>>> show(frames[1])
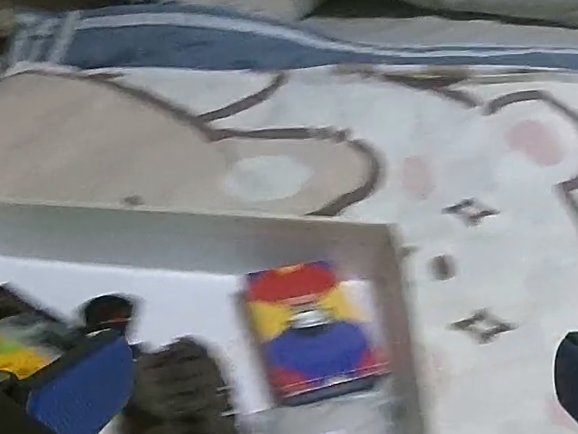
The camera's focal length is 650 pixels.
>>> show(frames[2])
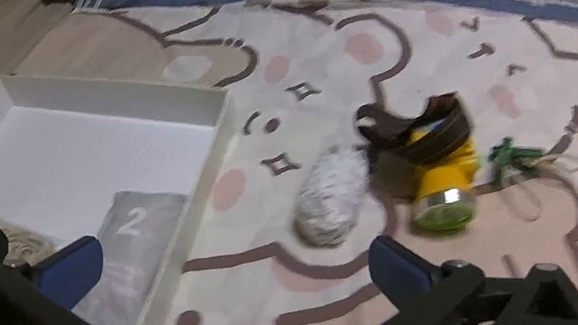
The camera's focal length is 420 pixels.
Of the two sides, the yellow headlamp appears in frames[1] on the left.
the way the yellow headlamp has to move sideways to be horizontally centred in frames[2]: left.
